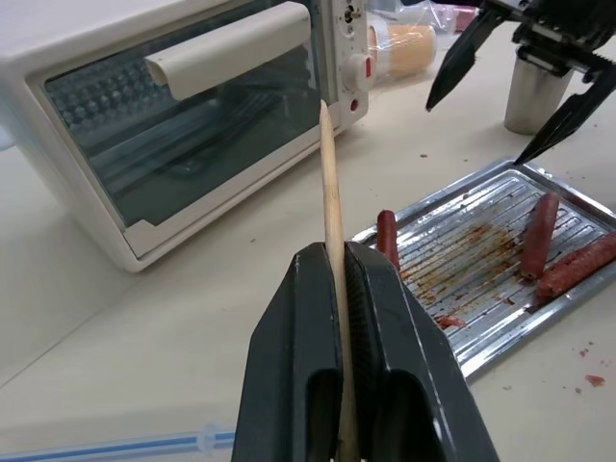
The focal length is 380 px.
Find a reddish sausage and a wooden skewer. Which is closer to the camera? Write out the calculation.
Reddish sausage: at (589, 259), depth: about 25.9 cm
Wooden skewer: at (334, 241), depth: about 9.3 cm
Compare the depths: 9.3 < 25.9
Closer to the camera: wooden skewer
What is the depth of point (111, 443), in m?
0.23
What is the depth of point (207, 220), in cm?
33.1
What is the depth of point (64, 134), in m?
0.23
